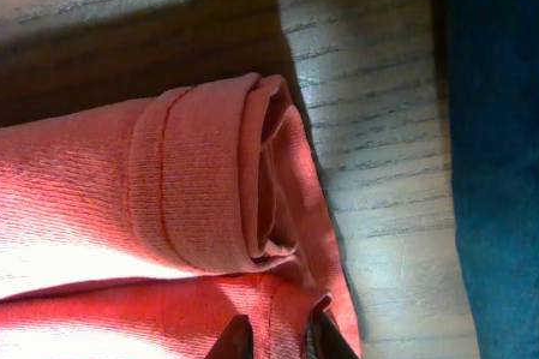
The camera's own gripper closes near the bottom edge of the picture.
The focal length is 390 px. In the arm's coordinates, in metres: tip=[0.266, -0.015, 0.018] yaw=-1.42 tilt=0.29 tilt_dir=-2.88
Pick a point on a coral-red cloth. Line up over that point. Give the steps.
Coral-red cloth: at (71, 207)
Spot straight below the gripper: (276, 344)
Gap right in the image ≈ -0.034 m
Gap up in the image ≈ 0.046 m
Image right, in the arm's axes = (cos(yaw), sin(yaw)) = (cos(-1.42), sin(-1.42)) = (0.150, -0.989)
Image up, in the arm's axes = (-sin(yaw), cos(yaw)) = (0.989, 0.150)
Move = gap right × image right + gap up × image up = -0.034 × (0.150, -0.989) + 0.046 × (0.989, 0.150) = (0.040, 0.041) m
New position = tip + move = (0.266, -0.015) + (0.040, 0.041) = (0.306, 0.026) m
Length of the move = √(0.040² + 0.041²) = 0.057 m
Lined up already (within 0.02 m)? 0.057 ≥ 0.02, so no
